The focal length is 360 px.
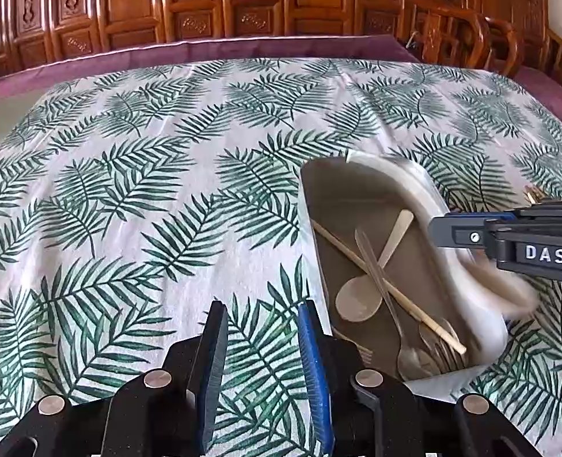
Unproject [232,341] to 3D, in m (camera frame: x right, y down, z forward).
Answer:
(-0.034, 0.082, 0.248)

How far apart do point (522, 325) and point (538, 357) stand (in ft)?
0.111

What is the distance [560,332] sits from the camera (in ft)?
0.806

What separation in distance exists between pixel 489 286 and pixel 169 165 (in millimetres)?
350

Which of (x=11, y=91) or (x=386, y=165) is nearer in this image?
(x=386, y=165)

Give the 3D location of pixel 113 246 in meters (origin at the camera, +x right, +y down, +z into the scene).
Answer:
(-0.156, 0.017, 0.306)

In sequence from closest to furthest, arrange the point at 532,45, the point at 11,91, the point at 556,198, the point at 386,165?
the point at 386,165 → the point at 556,198 → the point at 11,91 → the point at 532,45

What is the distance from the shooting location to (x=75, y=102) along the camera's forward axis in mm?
536

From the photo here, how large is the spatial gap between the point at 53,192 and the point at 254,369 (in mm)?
315

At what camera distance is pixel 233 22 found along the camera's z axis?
1.139m

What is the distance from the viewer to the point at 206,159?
1.321 ft

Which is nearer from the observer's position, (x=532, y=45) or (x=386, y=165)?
(x=386, y=165)

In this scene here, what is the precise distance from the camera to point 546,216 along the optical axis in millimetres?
176

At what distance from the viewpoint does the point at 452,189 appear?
38.0 cm

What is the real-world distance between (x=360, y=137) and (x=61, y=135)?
1.442 feet

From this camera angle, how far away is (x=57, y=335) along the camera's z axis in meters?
0.237

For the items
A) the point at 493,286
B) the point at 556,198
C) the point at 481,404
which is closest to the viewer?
the point at 481,404

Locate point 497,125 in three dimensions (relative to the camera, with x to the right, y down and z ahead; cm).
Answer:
(37.8, -17.6, 51.4)

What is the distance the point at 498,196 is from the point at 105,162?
49.2cm

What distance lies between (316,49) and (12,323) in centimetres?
109.9

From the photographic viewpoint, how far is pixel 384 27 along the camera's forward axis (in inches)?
46.55

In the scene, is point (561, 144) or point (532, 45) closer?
point (561, 144)

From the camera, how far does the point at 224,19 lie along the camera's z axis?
1125 millimetres
